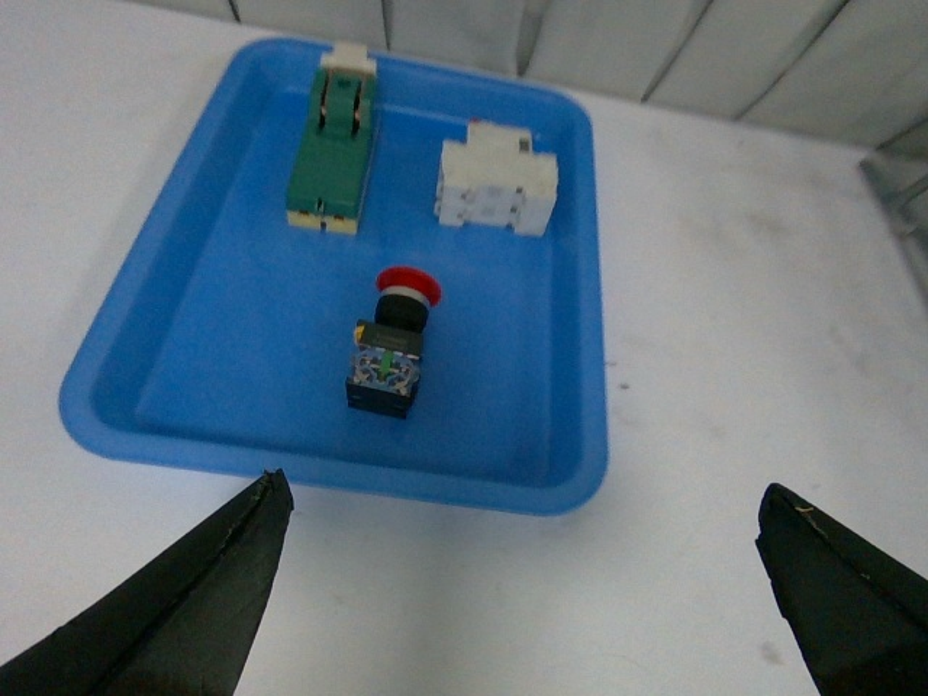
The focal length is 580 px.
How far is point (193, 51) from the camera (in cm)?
44.4
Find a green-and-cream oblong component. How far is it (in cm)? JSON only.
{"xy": [335, 152], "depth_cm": 37.2}
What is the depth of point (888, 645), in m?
0.073
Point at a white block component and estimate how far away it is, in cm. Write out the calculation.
Pixel: (496, 180)
Edges: (440, 170), (557, 185)
Span in pixels = √((557 − 440)² + (185 − 170)²) = 118 px
Physical span ≈ 7.6 cm
Depth = focal length × physical span ÷ span in pixels = 580 × 7.6 ÷ 118 = 37.4 cm
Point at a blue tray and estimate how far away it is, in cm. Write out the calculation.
Pixel: (176, 290)
Edges: (136, 240), (600, 302)
Span in pixels = √((600 − 136)² + (302 − 240)²) = 468 px
Physical span ≈ 25.8 cm
Depth = focal length × physical span ÷ span in pixels = 580 × 25.8 ÷ 468 = 32.0 cm
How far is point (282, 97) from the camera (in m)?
0.431
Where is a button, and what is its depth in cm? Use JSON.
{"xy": [389, 347], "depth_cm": 29.8}
